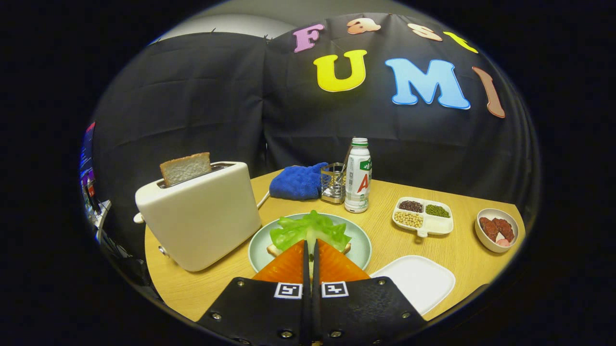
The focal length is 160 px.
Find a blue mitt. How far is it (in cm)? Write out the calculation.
Pixel: (298, 181)
Endpoints: (269, 185), (320, 180)
Size in pixels = √((320 − 269)² + (185 − 180)²) = 51 px
Physical size ≈ 15.9 cm
Depth = focal length × physical size ÷ size in pixels = 160 × 15.9 ÷ 51 = 49.9 cm
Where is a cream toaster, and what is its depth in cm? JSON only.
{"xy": [202, 216], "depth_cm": 18.6}
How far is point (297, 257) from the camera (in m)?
0.108
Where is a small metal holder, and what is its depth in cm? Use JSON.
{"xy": [333, 182], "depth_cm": 43.8}
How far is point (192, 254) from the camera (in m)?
0.163
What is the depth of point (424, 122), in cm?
47.0
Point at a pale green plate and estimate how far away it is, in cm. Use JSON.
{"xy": [361, 240], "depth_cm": 25.7}
